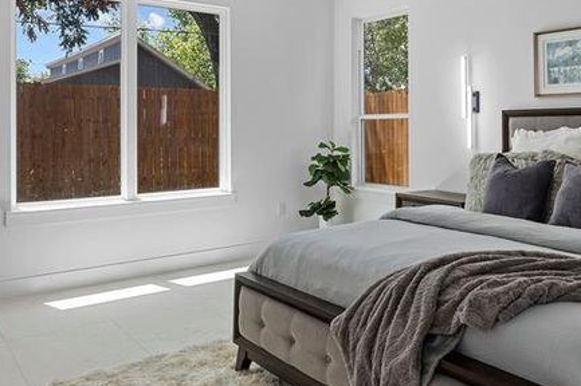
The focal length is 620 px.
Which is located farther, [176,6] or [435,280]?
[176,6]

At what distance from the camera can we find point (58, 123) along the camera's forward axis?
16.3ft

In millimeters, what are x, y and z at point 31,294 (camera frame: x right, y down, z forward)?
(-1800, 689, 4827)

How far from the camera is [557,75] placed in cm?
391

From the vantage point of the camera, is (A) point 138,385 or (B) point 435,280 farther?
(A) point 138,385

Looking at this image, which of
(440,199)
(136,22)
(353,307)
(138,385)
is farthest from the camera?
(136,22)

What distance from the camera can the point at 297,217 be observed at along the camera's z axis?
6.05 metres

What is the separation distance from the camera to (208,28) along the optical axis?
550cm

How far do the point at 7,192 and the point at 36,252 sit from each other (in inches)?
19.1

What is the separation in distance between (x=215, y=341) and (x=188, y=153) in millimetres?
2258

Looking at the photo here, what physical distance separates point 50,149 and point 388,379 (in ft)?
12.1

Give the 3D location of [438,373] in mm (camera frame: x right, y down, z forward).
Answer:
(473, 563, 1973)

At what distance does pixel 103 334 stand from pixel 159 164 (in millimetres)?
1851

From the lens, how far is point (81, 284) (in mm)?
5025

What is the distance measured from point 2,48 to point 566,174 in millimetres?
3884

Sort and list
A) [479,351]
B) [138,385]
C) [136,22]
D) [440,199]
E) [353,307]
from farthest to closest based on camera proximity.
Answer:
[136,22] > [440,199] > [138,385] > [353,307] > [479,351]

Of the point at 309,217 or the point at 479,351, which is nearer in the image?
the point at 479,351

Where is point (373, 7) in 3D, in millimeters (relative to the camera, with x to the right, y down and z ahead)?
(779, -1733, 5544)

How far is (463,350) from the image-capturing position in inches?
76.5

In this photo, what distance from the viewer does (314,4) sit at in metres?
5.92

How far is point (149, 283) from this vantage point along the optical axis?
4998 mm

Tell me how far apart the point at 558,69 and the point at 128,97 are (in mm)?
3355

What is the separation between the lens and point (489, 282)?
6.49 ft
